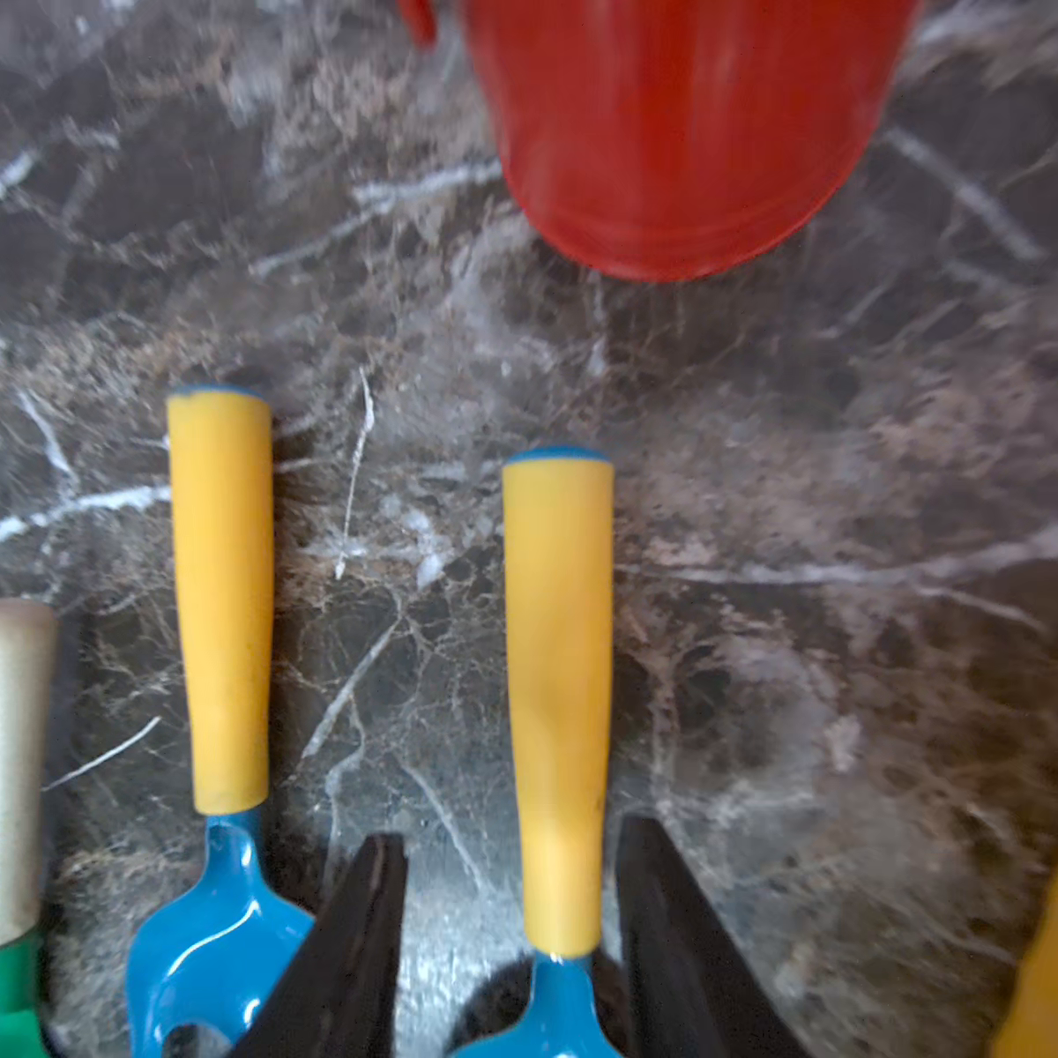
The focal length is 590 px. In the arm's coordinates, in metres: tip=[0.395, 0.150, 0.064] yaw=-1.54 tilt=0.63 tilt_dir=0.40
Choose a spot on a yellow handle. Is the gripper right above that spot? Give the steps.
Yellow handle: pixel (557, 697)
Spot straight below the gripper: (557, 807)
Offset right in the image ≈ 0.000 m
Offset up in the image ≈ 0.022 m
Image right, in the arm's axes = (cos(yaw), sin(yaw)) = (cos(-1.54), sin(-1.54)) = (0.031, -1.000)
Image up, in the arm's axes = (-sin(yaw), cos(yaw)) = (1.000, 0.031)
Move = offset right × image right + offset up × image up = 0.000 × (0.031, -1.000) + 0.022 × (1.000, 0.031) = (0.022, 0.001) m
New position = tip + move = (0.395, 0.150) + (0.022, 0.001) = (0.417, 0.151) m
Distance to move = √(0.022² + 0.001²) = 0.022 m
Lined up (within 0.02 m)? 0.022 ≥ 0.02, so no
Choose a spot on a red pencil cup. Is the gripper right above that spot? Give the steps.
Red pencil cup: pixel (680, 137)
Spot straight below the gripper: (557, 807)
Offset right in the image ≈ 0.027 m
Offset up in the image ≈ 0.114 m
Image right, in the arm's axes = (cos(yaw), sin(yaw)) = (cos(-1.54), sin(-1.54)) = (0.031, -1.000)
Image up, in the arm's axes = (-sin(yaw), cos(yaw)) = (1.000, 0.031)
Move = offset right × image right + offset up × image up = 0.027 × (0.031, -1.000) + 0.114 × (1.000, 0.031) = (0.115, -0.023) m
New position = tip + move = (0.395, 0.150) + (0.115, -0.023) = (0.510, 0.127) m
Distance to move = √(0.115² + (-0.023)²) = 0.117 m
Lined up (within 0.02 m)? 0.117 ≥ 0.02, so no
